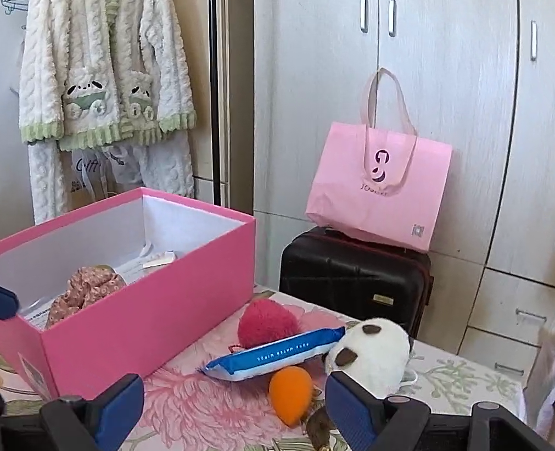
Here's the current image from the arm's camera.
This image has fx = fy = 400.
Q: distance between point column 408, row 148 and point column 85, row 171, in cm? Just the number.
129.5

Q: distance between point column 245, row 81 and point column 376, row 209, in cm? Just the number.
69.7

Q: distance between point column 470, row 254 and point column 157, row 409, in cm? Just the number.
91.2

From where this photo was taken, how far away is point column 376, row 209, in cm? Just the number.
93.0

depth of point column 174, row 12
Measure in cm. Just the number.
115.5

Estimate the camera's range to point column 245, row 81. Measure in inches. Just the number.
52.9

